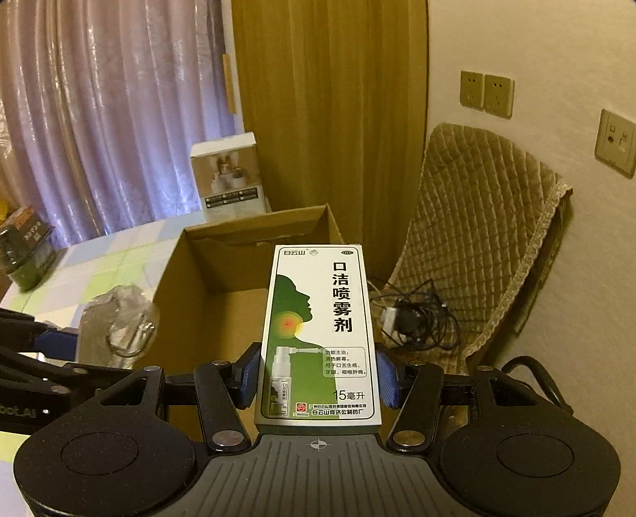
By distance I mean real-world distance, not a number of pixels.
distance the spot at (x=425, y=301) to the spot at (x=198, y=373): 79.4 cm.
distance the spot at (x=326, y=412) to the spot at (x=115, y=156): 167.5 cm.
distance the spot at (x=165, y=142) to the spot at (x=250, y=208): 107.5 cm.
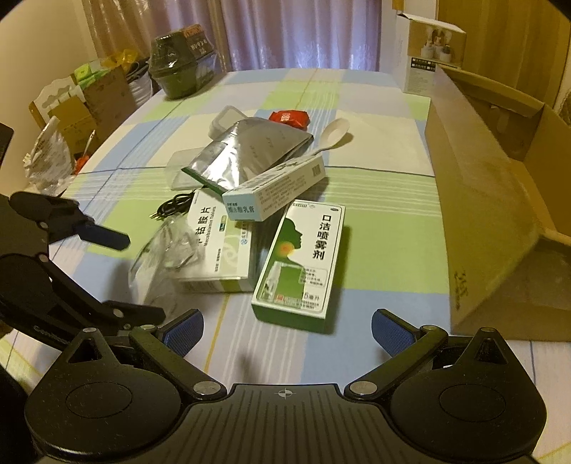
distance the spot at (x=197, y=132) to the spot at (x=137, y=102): 122.3 cm.
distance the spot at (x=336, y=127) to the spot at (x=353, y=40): 122.8 cm.
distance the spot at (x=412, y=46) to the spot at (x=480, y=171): 43.5 cm.
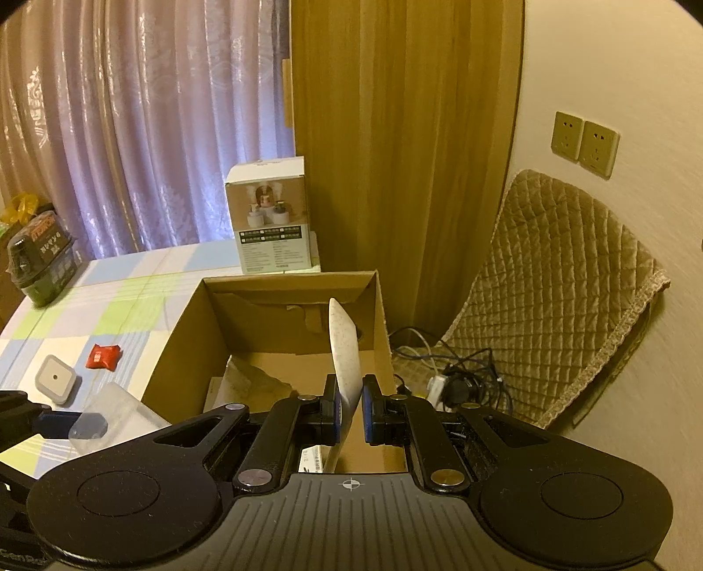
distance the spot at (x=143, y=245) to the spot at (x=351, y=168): 135.0 cm.
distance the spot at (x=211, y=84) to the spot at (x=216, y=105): 10.4 cm.
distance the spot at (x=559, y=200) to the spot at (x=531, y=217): 8.3 cm.
